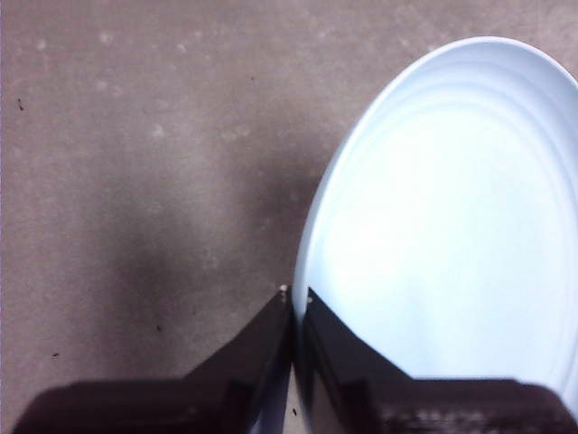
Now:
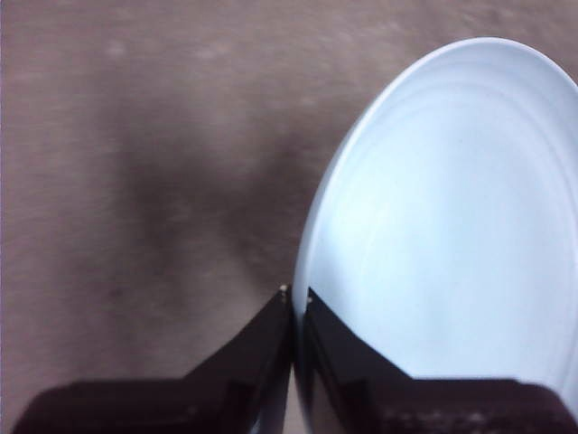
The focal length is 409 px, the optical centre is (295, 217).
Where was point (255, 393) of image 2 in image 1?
on the gripper
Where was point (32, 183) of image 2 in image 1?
[91, 238]
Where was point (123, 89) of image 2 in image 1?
[168, 163]
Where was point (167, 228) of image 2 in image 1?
[202, 276]
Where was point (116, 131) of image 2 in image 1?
[161, 196]
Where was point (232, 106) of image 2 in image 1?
[256, 177]
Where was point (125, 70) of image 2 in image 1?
[170, 148]
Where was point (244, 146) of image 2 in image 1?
[266, 209]
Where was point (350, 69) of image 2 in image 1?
hidden
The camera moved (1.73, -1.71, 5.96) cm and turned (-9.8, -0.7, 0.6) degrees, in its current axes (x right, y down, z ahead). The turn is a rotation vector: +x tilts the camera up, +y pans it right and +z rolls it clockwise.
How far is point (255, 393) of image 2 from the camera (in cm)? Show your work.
Match in image 1: it moves with the camera, so can't triangulate
Depth by eye ≈ 7.5 cm
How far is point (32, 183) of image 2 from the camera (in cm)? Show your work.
Match in image 1: (91, 238)
Lens distortion: small
With the camera's turn undone = (91, 238) rotated by (9.8, 0.7, -0.6) degrees = (96, 170)
Disparity in x = 96 − 32 = 64 px
Pixels from centre = 96 − 295 = -199 px
Depth = (focal length × move right − pixels from centre × move ahead) ÷ disparity = (409 × 1.73 − (-199) × 5.96) ÷ 64 = (707.57 − (-1186.04)) ÷ 64 = 1893.61 ÷ 64 = 29.6 cm
